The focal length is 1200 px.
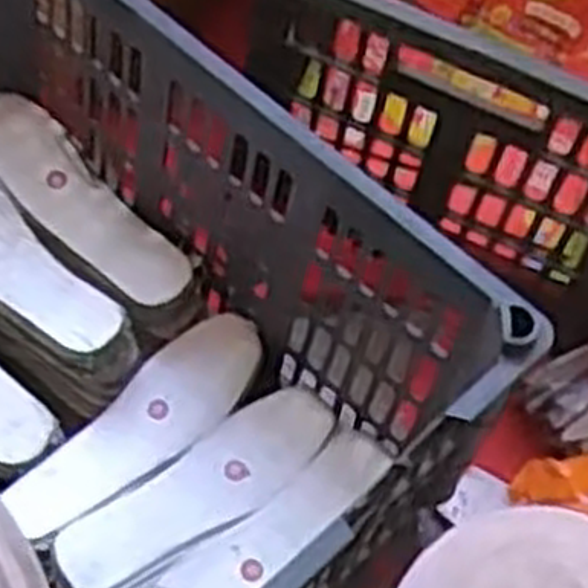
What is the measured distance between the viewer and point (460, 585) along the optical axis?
0.494 metres

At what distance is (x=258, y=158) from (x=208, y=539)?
264 millimetres

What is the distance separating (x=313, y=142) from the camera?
2.420 feet

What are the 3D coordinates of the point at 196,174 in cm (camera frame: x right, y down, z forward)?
(-6.9, -8.3, 84.6)

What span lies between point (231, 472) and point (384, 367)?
0.137 meters

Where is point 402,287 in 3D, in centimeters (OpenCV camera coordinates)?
(6.5, -0.3, 75.3)

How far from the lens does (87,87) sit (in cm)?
89.2

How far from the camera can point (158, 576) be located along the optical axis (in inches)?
31.40

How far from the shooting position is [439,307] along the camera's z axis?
2.417ft

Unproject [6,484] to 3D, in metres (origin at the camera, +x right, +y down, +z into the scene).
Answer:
(-0.206, 0.137, 0.839)

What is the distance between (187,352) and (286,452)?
4.24 inches

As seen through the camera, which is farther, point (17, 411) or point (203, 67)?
point (17, 411)

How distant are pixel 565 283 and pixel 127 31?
1.303ft

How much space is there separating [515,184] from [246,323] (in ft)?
0.719

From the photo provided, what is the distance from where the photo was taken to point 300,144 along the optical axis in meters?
0.740

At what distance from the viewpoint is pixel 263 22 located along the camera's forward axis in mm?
889

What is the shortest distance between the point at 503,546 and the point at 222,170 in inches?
15.39

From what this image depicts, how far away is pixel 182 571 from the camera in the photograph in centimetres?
80.6

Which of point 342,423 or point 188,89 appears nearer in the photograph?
point 188,89

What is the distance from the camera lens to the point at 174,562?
2.655 ft
